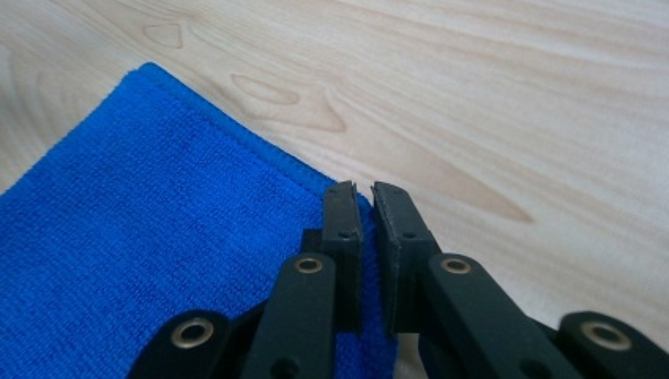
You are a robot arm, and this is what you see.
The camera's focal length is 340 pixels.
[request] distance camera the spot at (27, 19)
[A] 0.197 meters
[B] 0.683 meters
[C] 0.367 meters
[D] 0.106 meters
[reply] [A] 0.197 meters
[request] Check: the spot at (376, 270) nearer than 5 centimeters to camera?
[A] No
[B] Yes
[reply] [A] No
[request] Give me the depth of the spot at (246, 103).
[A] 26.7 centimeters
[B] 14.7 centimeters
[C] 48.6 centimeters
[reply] [B] 14.7 centimeters
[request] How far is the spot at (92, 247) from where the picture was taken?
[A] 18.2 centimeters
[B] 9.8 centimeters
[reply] [B] 9.8 centimeters
